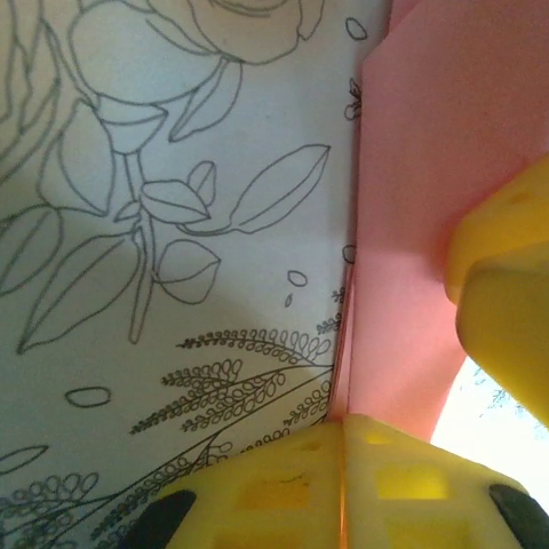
### The paper at 159,160 within 4 cm of the fingers' ends? Reply YES or NO.
NO

### The pink sheet at 471,80 within 5 cm of the fingers' ends? Reply YES or NO.
NO

